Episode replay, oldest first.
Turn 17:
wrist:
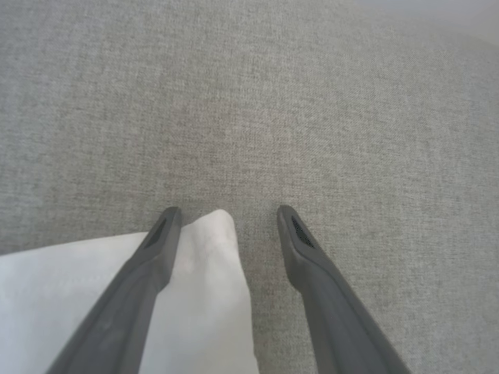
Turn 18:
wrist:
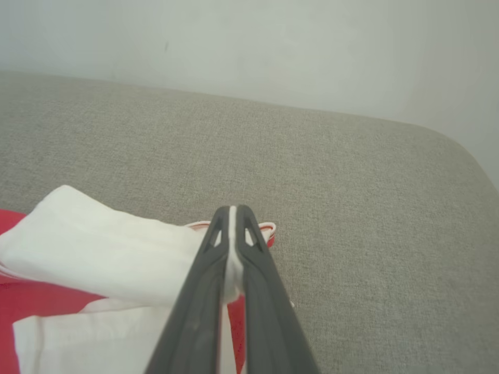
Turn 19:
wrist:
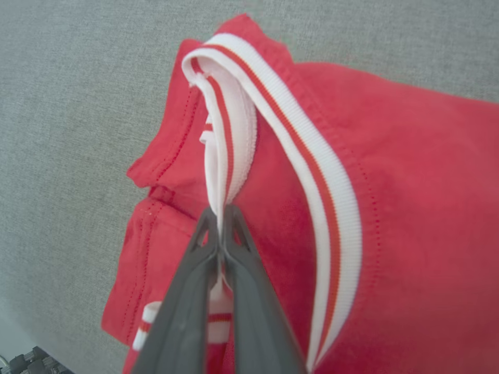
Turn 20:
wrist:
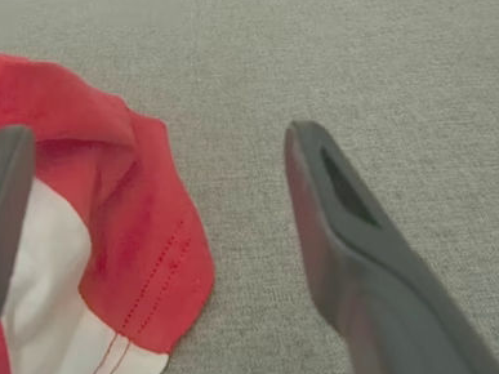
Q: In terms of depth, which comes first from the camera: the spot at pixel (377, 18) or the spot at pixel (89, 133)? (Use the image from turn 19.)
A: The spot at pixel (377, 18), by the look of it.
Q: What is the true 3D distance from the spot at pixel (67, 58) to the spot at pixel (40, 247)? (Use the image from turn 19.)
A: Estimated: 5.9in.
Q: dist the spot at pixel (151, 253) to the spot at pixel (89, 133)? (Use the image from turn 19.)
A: I get 4.1in.
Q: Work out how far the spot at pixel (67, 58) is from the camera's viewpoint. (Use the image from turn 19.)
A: Maybe 7.9in.
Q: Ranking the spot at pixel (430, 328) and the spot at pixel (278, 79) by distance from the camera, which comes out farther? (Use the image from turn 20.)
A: The spot at pixel (278, 79) is the more distant one.
